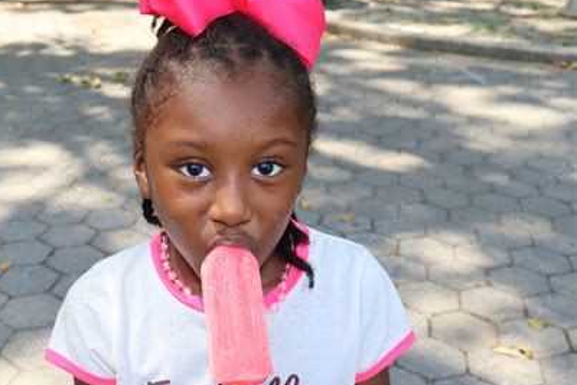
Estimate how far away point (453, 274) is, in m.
4.570
